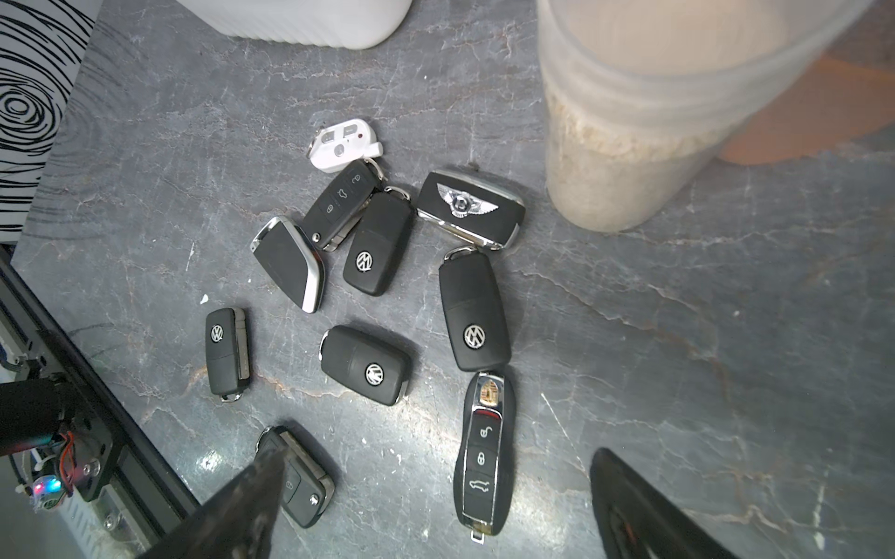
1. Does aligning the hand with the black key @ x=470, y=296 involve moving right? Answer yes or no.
yes
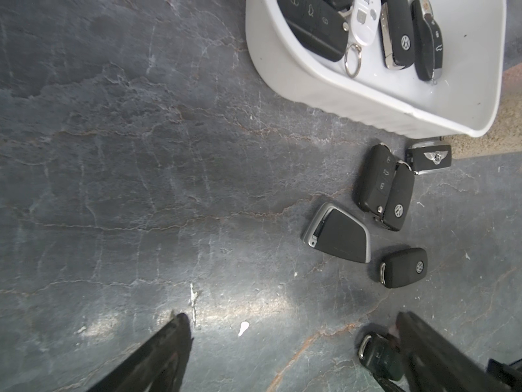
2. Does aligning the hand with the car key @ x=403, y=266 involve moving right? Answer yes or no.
yes
